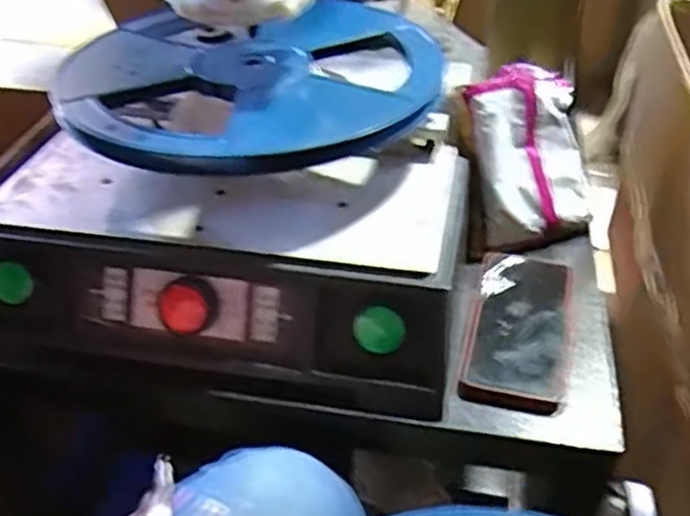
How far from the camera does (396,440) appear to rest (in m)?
0.518

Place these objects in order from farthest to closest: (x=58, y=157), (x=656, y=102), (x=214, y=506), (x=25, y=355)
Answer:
(x=656, y=102)
(x=58, y=157)
(x=25, y=355)
(x=214, y=506)

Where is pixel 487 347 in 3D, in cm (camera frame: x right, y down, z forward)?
(10.9, 6.9, 54.4)

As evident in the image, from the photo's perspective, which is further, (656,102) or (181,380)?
(656,102)

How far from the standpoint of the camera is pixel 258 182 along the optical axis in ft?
1.897

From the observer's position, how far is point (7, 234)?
542 millimetres

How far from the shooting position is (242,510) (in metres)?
0.398

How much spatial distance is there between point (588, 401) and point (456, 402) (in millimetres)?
92

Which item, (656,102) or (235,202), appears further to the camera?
(656,102)

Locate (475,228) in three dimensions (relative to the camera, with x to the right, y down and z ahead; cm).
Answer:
(11.9, -2.7, 64.8)

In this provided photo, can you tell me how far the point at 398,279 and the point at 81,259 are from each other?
0.242 meters

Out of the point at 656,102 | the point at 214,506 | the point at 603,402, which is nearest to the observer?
the point at 214,506

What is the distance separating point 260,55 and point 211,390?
0.966 ft

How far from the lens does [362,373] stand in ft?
1.671

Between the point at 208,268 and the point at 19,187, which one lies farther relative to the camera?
the point at 19,187

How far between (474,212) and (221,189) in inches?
8.98

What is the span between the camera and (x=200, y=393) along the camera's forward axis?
0.524 m

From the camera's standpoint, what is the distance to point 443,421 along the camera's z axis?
499mm

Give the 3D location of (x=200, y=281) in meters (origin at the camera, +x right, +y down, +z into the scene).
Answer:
(-0.106, 0.018, 0.523)

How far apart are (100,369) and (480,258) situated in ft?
1.088

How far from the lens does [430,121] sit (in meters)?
0.597

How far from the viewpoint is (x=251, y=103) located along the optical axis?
1.795ft

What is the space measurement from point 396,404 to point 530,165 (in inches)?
10.42
